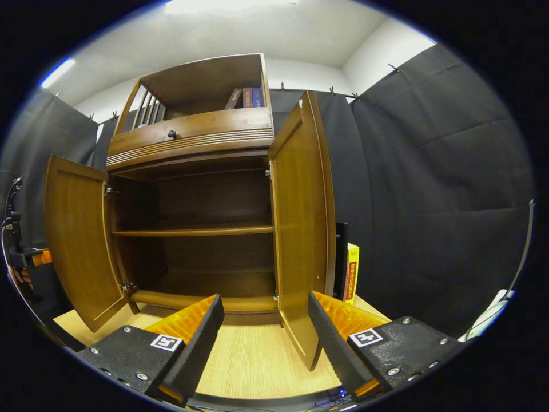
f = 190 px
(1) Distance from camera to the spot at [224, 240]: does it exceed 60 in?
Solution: No
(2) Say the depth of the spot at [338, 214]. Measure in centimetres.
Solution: Approx. 105.4 cm
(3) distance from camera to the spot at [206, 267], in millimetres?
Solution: Approx. 796 mm
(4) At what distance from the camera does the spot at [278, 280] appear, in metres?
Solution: Approx. 0.456 m
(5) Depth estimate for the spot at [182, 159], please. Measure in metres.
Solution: Approx. 0.469 m
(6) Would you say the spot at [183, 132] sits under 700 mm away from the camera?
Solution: Yes
